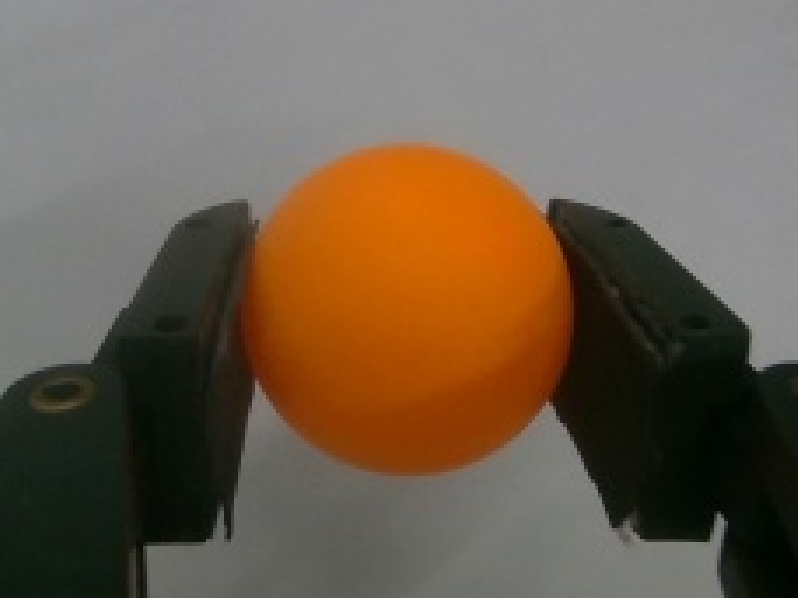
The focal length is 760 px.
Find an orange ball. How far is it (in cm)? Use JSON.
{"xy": [411, 285], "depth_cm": 6.9}
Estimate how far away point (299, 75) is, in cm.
19.2
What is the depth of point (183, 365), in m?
0.073
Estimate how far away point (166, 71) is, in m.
0.184
